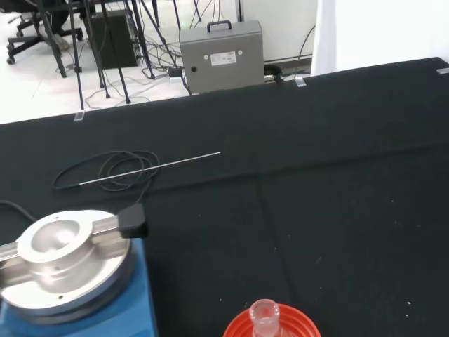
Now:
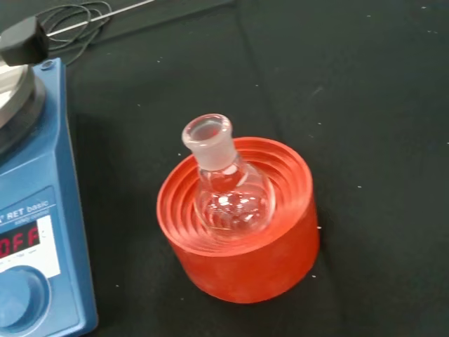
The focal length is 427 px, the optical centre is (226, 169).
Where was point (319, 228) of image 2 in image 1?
out of view
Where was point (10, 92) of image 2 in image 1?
[121, 257]
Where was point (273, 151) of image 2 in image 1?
[296, 316]
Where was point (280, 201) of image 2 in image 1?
out of view
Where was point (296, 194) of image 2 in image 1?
out of view
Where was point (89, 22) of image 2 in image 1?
[143, 170]
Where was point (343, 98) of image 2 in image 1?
[337, 269]
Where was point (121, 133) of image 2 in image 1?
[175, 277]
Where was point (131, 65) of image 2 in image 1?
[179, 216]
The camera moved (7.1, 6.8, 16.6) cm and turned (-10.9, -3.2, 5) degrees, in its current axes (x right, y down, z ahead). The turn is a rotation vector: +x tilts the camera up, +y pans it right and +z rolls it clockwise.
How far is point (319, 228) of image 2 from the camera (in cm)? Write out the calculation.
Same point in image 1: out of view, so can't triangulate
Depth by eye ≈ 28.0 cm
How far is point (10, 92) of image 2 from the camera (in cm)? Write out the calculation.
Same point in image 1: (121, 257)
Lens distortion: small
Without the rotation = (121, 257) rotated by (10.9, 3.2, -5) degrees = (152, 182)
Shift in x = 152 − 10 = 142 px
Pixels from centre = 152 − 226 = -74 px
Depth = (focal length × move right − pixels from centre × move ahead) ÷ shift = (427 × 7.1 − (-74) × 16.6) ÷ 142 = (3031.7 − (-1228.4)) ÷ 142 = 4260.1 ÷ 142 = 30.0 cm
